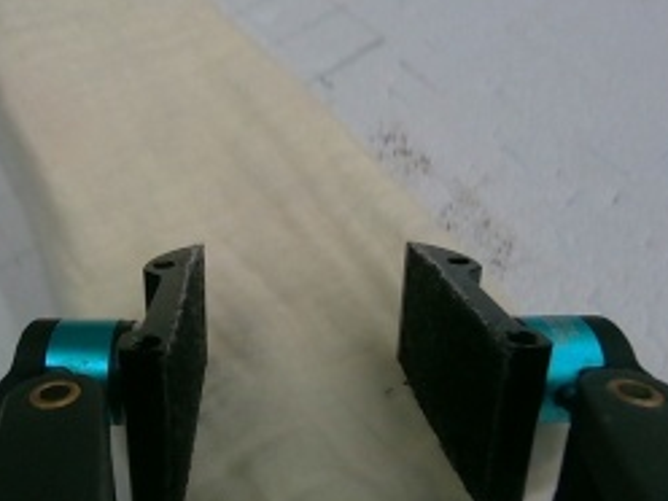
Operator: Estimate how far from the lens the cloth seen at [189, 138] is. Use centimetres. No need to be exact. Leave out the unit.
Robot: 16
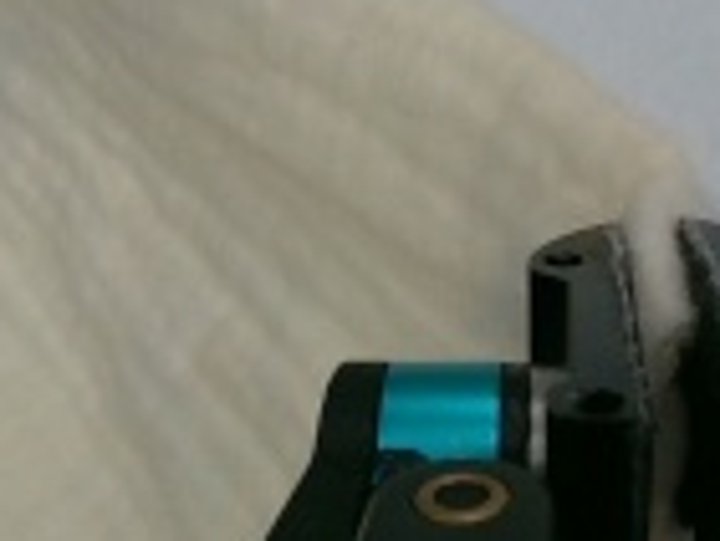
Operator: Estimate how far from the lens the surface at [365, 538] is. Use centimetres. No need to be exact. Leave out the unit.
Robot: 7
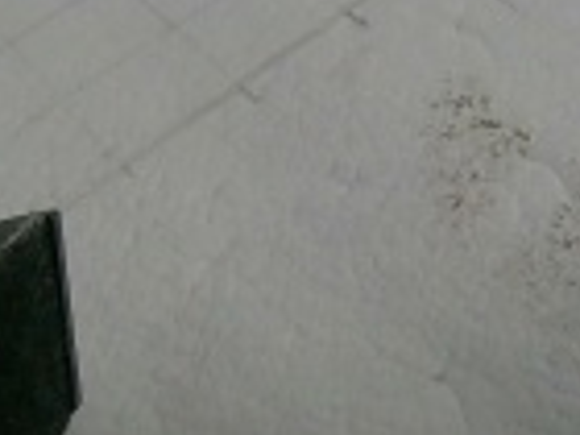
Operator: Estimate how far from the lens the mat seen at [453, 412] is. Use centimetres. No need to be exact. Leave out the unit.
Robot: 12
